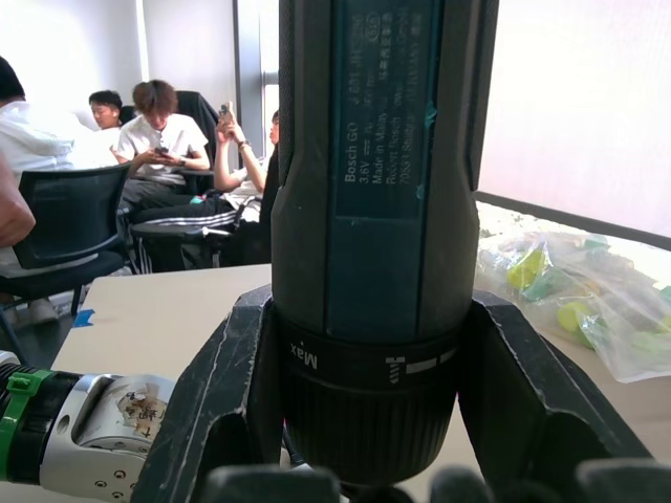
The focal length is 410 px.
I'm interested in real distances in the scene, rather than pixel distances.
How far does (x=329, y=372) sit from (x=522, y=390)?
31mm

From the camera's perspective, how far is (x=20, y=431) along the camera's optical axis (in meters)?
0.22

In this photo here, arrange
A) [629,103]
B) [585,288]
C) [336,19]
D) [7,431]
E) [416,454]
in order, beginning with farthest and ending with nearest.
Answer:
1. [629,103]
2. [585,288]
3. [7,431]
4. [416,454]
5. [336,19]

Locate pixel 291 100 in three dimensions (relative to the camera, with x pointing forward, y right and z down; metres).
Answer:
(0.065, -0.008, -0.024)

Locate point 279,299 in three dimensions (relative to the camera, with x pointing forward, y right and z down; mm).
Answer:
(74, -11, 9)

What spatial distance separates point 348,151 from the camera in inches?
2.43

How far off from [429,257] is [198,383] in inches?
1.58

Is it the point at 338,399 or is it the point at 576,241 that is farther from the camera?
the point at 576,241

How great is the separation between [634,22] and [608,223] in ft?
1.32

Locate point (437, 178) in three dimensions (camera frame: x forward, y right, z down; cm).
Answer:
(6.2, 1.5, -1.1)

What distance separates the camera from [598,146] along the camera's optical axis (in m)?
0.89

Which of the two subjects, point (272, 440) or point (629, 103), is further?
point (629, 103)

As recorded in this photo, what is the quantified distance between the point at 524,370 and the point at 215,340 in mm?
49

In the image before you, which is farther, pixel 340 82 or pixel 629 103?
pixel 629 103

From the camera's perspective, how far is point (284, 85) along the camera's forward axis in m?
0.07

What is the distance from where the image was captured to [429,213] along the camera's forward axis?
2.49 inches

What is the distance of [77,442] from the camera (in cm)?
22.1

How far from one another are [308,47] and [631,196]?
0.96 meters

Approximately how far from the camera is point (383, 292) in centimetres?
6.6

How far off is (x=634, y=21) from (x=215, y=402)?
1081 mm

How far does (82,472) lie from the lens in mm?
219

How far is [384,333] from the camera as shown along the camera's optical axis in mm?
68

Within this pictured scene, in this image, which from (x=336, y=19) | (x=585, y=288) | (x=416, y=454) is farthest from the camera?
(x=585, y=288)
